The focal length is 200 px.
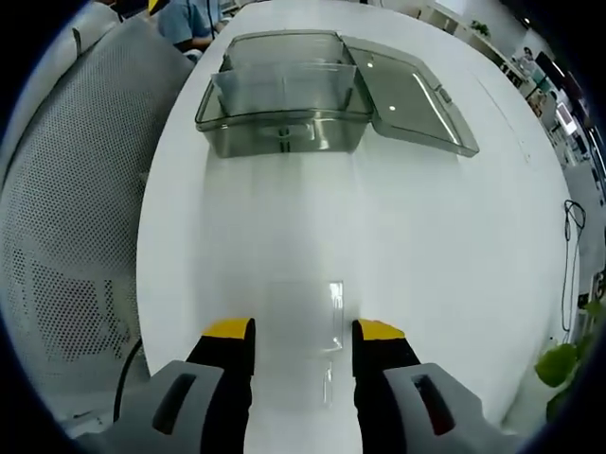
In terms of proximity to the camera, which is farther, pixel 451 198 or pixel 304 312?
pixel 451 198

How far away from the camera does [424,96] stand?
0.478ft

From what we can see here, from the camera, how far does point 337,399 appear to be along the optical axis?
0.105m

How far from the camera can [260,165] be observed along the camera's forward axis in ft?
0.471

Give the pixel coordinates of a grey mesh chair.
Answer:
(67,189)

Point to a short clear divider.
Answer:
(334, 317)

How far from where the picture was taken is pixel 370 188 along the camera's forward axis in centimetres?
14.1

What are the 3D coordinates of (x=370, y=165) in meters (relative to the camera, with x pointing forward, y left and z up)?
(0.145, -0.052, 0.052)

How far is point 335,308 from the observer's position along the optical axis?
0.121 m

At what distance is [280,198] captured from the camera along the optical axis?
138mm

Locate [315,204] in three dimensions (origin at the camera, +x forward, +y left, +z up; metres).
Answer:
(0.137, -0.008, 0.019)

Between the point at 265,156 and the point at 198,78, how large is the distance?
7.20 inches

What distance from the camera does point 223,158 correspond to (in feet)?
0.476

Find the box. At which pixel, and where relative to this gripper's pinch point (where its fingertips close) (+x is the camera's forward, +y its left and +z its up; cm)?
(283, 132), offset (-0.8, 1.7, 12.5)

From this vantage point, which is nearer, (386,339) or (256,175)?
(386,339)

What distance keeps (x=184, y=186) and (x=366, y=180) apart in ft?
0.475

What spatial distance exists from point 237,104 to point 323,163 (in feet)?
0.308

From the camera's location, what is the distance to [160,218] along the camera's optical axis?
0.438 feet

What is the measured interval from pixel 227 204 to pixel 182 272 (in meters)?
0.061

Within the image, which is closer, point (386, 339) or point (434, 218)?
point (386, 339)
